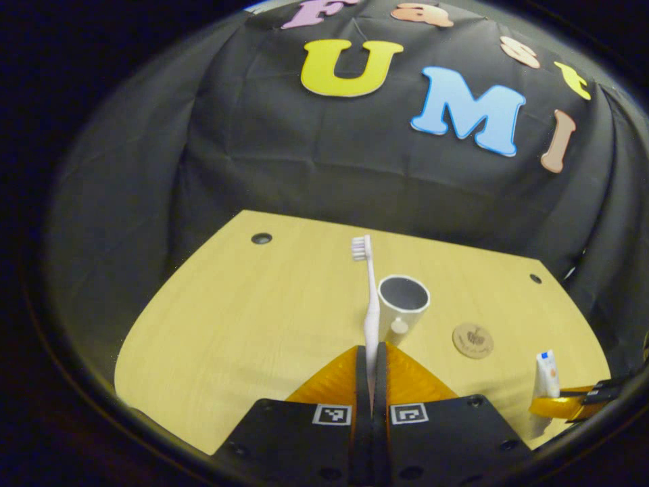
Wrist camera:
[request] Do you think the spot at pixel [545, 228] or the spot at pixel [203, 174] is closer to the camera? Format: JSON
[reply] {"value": "spot at pixel [545, 228]"}
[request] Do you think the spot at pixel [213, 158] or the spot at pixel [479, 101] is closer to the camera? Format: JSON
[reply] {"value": "spot at pixel [479, 101]"}
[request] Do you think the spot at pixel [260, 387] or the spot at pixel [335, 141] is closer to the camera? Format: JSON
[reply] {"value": "spot at pixel [260, 387]"}
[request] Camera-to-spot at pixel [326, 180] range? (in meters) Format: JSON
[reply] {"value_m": 0.715}
